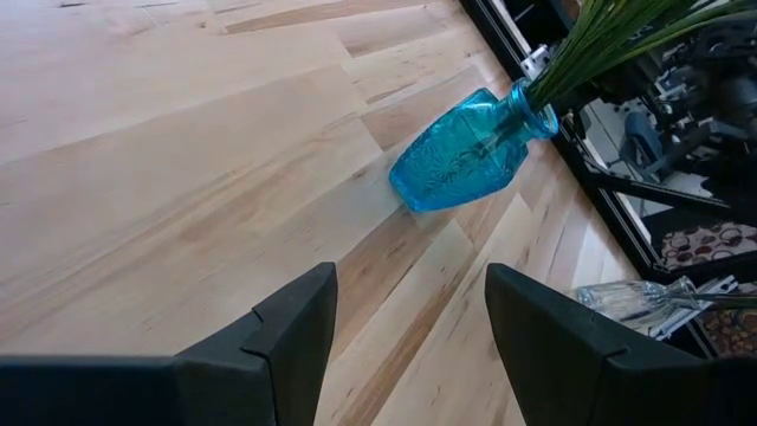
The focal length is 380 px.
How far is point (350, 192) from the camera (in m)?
0.301
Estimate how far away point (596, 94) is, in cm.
56.0
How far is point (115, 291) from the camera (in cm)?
18.0
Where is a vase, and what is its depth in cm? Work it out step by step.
Pixel: (458, 165)
Edge pixels: (408, 207), (528, 104)
Apparent size = √((528 - 408)² + (207 - 104)²) = 158 px
True size ≈ 12.5 cm
Distance = focal length · true size / apparent size = 380 · 12.5 / 158 = 30.1 cm
